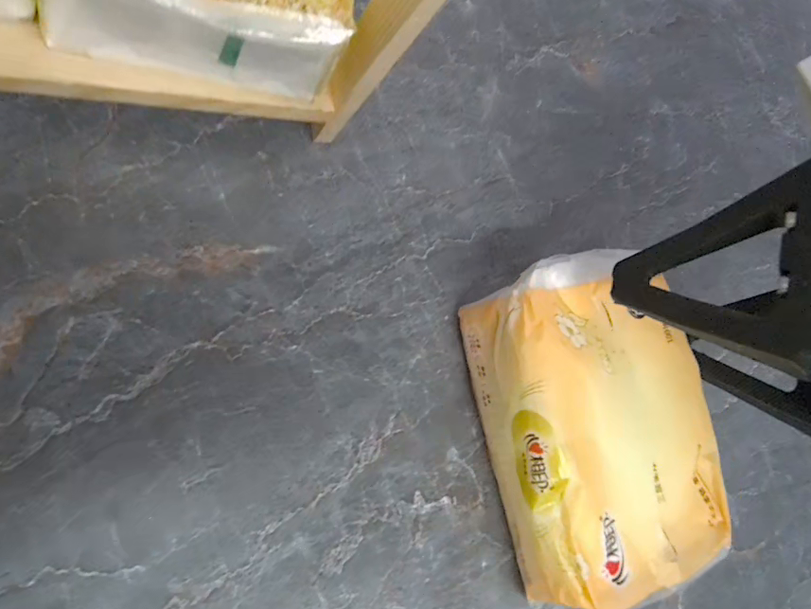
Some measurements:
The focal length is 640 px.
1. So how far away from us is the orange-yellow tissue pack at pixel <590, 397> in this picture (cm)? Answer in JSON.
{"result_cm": 25.8}
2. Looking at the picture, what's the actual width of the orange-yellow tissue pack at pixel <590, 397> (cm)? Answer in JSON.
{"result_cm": 9.9}
